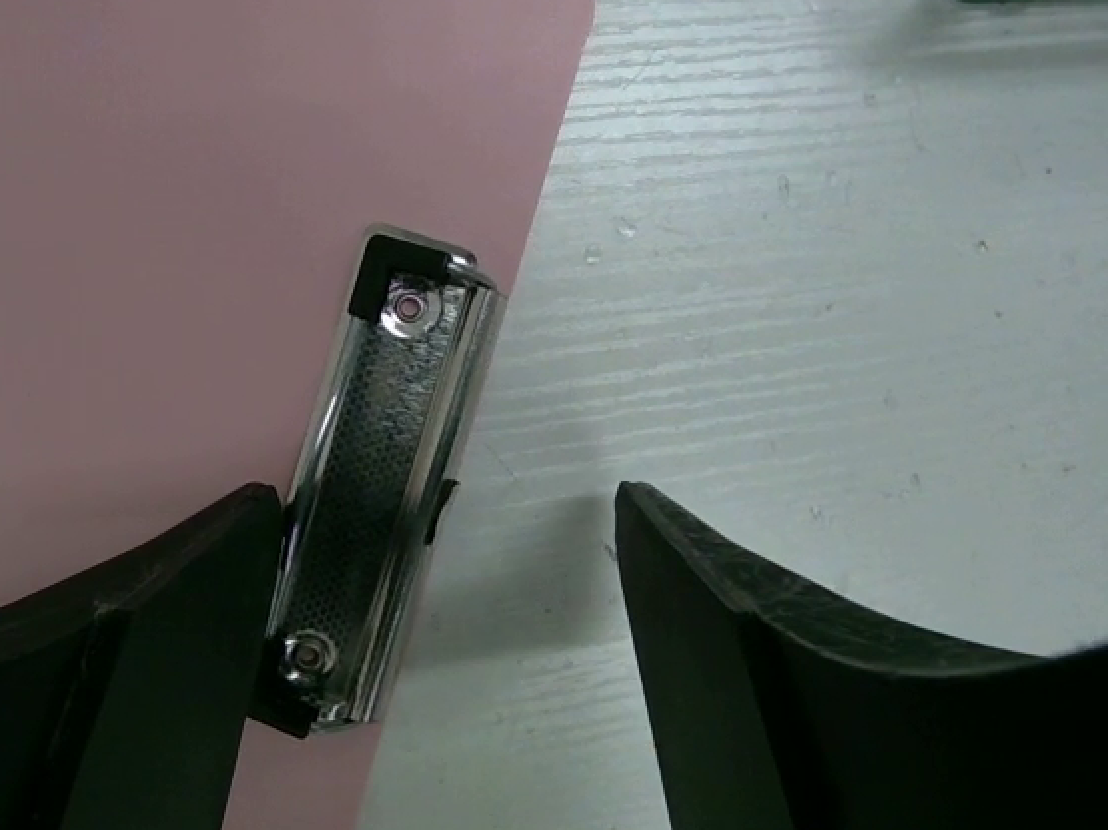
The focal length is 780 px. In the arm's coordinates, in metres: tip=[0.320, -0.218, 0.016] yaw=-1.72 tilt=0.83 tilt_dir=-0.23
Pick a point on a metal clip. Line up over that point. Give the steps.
Metal clip: at (392, 465)
Spot straight below the gripper: (442, 491)
Offset right in the picture ≈ -0.010 m
Offset up in the picture ≈ 0.006 m
Picture right, in the arm's axes = (cos(yaw), sin(yaw)) = (cos(-1.72), sin(-1.72)) = (-0.149, -0.989)
Picture up, in the arm's axes = (-sin(yaw), cos(yaw)) = (0.989, -0.149)
Move = offset right × picture right + offset up × picture up = -0.010 × (-0.149, -0.989) + 0.006 × (0.989, -0.149) = (0.007, 0.009) m
Goal = tip + move = (0.320, -0.218) + (0.007, 0.009) = (0.327, -0.209) m
Distance to move = √(0.007² + 0.009²) = 0.011 m
Lined up before the move (within 0.02 m)? 0.011 < 0.02, so yes
